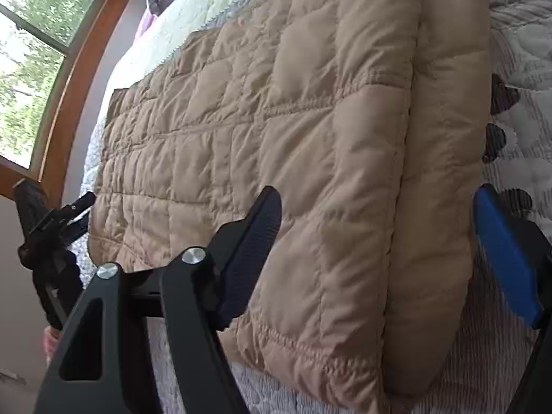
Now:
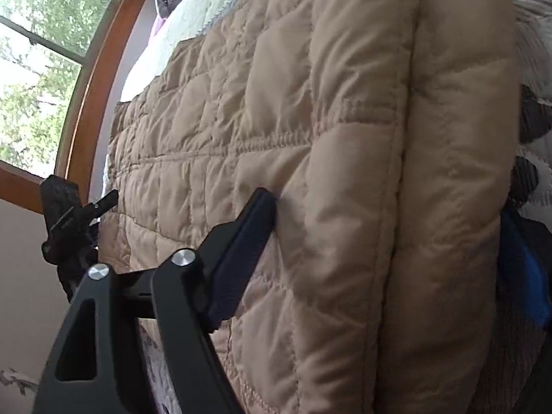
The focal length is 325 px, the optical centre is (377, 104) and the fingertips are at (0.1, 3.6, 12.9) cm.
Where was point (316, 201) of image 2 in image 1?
[348, 138]
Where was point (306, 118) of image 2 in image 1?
[329, 87]
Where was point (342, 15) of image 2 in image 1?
[368, 12]
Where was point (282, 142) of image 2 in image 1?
[307, 106]
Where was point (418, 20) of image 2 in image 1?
[421, 22]
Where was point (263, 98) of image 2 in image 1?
[292, 74]
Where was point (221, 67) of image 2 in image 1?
[243, 53]
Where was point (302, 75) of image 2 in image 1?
[328, 56]
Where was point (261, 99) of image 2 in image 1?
[290, 75]
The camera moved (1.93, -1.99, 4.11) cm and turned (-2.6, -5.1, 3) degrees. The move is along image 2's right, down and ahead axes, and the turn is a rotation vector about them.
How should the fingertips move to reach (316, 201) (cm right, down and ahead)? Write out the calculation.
Match in image 1: (348, 138)
Lens distortion: small
Without the rotation = (348, 138) rotated by (2.6, 5.1, -3) degrees = (378, 124)
Parallax in y = 124 - 201 = -77 px
Pixels from centre = 124 - 104 = 20 px
Depth = (focal length × move down - pixels from centre × move ahead) / parallax = (325 × (-1.99) - 20 × 4.11) / (-77) = (-646.75 - 82.2) / (-77) = -728.95 / (-77) = 9.5 cm
Right of the camera ≈ -1.9 cm
Down from the camera ≈ 3.0 cm
Offset = (right, down, depth) - fingertips = (-1.9, 3.0, 9.5) - (0.1, 3.6, 12.9) = (-2.0, -0.6, -3.4) cm
Between the fingers? maybe
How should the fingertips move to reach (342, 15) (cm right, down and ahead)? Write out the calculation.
Match in image 1: (368, 12)
Lens distortion: small
Without the rotation = (368, 12) rotated by (2.6, 5.1, -3) degrees = (392, -4)
Parallax in x = 392 - 342 = 50 px
Pixels from centre = 392 - 377 = 15 px
Depth = (focal length × move right - pixels from centre × move ahead) / parallax = (325 × 1.93 - 15 × 4.11) / 50 = (627.25 - 61.65) / 50 = 565.6 / 50 = 11.3 cm
Right of the camera = (x - centre x) × depth / focal length = (342 - 377) × 11.3 / 325 = -1.2 cm
Down from the camera = (y - centre y) × depth / focal length = (15 - 104) × 11.3 / 325 = -3.1 cm
Offset = (right, down, depth) - fingertips = (-1.2, -3.1, 11.3) - (0.1, 3.6, 12.9) = (-1.3, -6.7, -1.6) cm
Between the fingers? no
